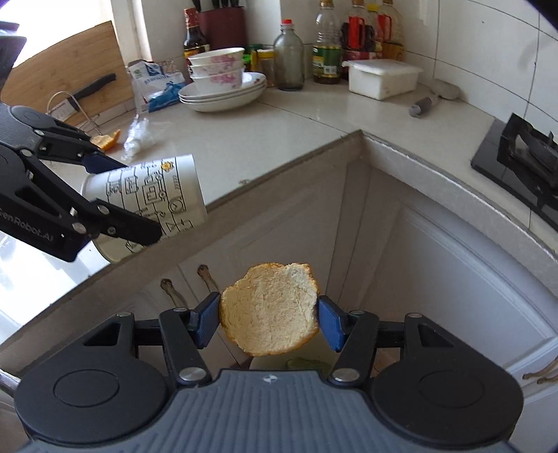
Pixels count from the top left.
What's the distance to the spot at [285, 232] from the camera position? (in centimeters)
About 49.2 centimeters.
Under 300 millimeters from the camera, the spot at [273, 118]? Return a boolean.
False
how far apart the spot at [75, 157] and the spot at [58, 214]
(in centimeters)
About 9.5 centimeters apart.
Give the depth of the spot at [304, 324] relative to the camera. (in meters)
0.134 meters.
